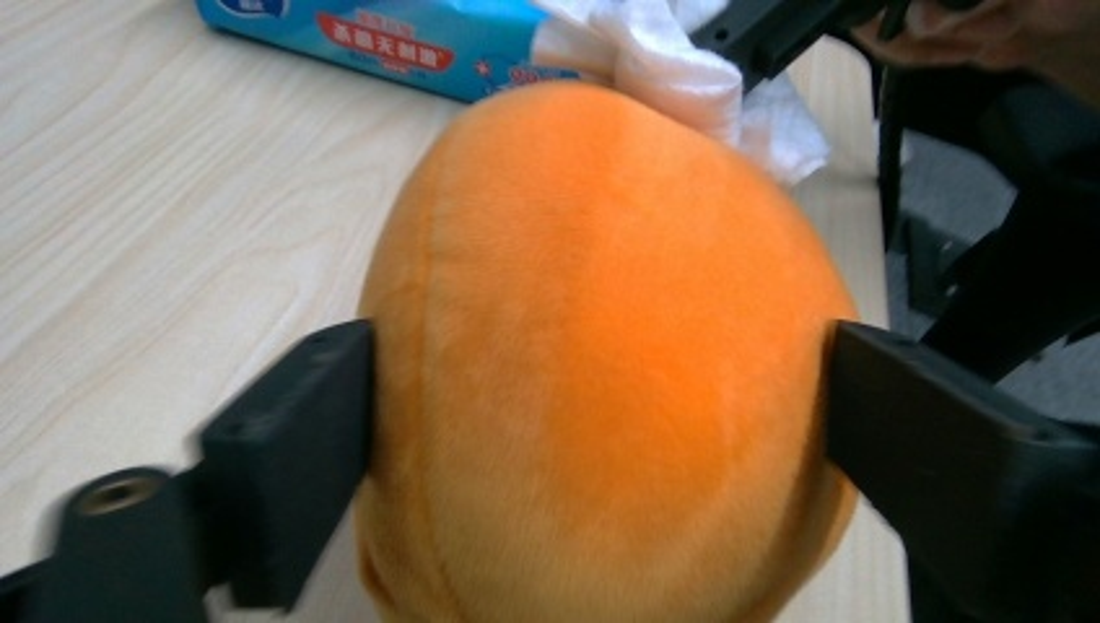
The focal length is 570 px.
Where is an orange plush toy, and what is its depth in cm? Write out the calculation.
Pixel: (605, 297)
Opposite edges: (380, 353), (823, 353)
Span in pixels = 823 - 380 = 443 px
Actual span ≈ 7.2 cm
Depth = focal length × actual span / span in pixels = 570 × 7.2 / 443 = 9.3 cm
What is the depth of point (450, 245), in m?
0.091
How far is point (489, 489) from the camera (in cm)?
7.7
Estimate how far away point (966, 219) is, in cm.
139.9
